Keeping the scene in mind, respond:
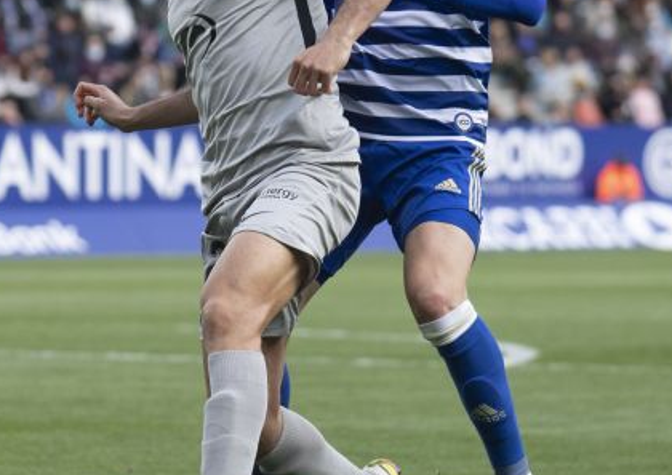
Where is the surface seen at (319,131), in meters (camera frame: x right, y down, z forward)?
(-0.04, -0.27, 13.43)

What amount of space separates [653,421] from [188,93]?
9.07 meters

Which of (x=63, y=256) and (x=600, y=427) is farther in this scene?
(x=63, y=256)

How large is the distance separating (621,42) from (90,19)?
1195cm

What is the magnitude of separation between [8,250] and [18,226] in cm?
37

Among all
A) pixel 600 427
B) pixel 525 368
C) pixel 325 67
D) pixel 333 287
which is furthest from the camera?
pixel 333 287

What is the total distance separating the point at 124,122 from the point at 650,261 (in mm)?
43398

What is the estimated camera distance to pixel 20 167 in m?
60.5

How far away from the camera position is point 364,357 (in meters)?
30.9

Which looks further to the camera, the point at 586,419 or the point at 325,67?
the point at 586,419

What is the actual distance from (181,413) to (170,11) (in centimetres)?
1030

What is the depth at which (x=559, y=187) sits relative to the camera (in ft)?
219

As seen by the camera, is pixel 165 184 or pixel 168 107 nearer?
pixel 168 107

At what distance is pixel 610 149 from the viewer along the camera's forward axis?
221 feet

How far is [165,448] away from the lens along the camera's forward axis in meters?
20.9

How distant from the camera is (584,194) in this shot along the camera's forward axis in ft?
220

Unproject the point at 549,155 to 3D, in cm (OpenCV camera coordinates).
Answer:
(274, -105, 6656)

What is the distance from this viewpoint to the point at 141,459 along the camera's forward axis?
20.0 metres

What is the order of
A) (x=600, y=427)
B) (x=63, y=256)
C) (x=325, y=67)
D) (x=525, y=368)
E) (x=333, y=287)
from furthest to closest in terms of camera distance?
1. (x=63, y=256)
2. (x=333, y=287)
3. (x=525, y=368)
4. (x=600, y=427)
5. (x=325, y=67)

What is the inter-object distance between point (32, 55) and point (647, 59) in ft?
47.5

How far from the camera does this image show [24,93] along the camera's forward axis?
63.8 m

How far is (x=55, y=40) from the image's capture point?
66.7 m

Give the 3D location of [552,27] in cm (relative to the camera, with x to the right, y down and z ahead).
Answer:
(316, -306, 7581)
